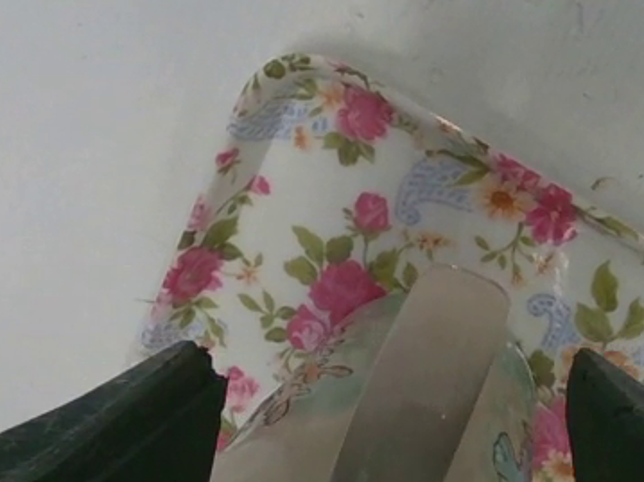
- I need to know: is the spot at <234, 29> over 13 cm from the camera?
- Yes
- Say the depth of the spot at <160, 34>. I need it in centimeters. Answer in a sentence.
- I'd say 24.8 cm.
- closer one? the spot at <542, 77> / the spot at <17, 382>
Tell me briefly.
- Looks like the spot at <542, 77>.
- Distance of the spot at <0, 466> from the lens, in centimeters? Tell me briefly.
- Depth: 9.0 cm.
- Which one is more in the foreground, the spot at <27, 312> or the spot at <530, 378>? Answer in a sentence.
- The spot at <530, 378> is nearer the lens.
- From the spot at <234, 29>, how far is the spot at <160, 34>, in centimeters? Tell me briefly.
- Best guess: 2.5 cm.
